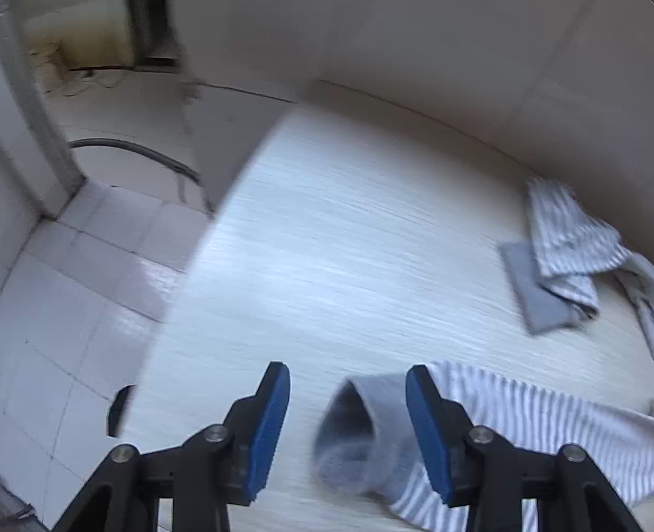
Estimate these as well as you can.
The image puts the grey cuff at (359,430) at a depth of 6.8 inches.
The spot at pixel (106,110) and the grey cuff at (359,430) are 80.8 inches apart.
Relative to the camera, the tabletop at (359,256) sits at a depth of 9.9 inches.
Looking at the spot at pixel (147,298) and the spot at pixel (547,248), the camera sits closer to the spot at pixel (547,248).
The direct distance between the tabletop at (359,256) and the spot at pixel (147,298) works out to 38.8 inches.
In terms of distance to the camera, between the spot at pixel (106,110) and the spot at pixel (545,321) the larger belongs to the spot at pixel (106,110).
